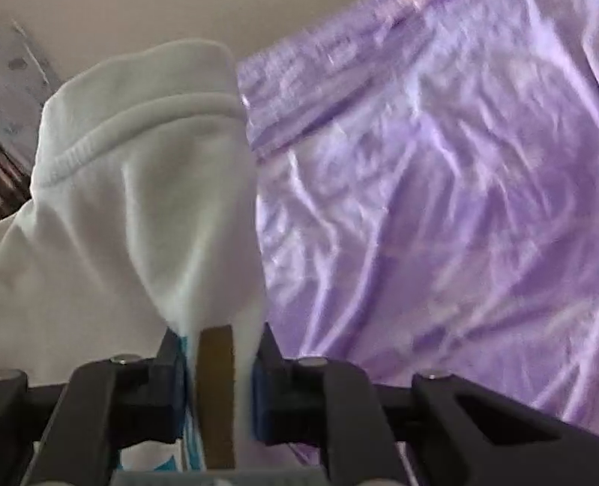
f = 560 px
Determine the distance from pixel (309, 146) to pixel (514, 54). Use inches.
approx. 11.4 inches
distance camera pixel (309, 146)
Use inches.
approx. 28.2 inches
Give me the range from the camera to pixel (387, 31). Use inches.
approx. 35.9 inches
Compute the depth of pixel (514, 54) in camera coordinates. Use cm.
approx. 61.0 centimetres
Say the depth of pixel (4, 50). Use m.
approx. 1.752 metres
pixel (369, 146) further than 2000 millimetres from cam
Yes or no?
no
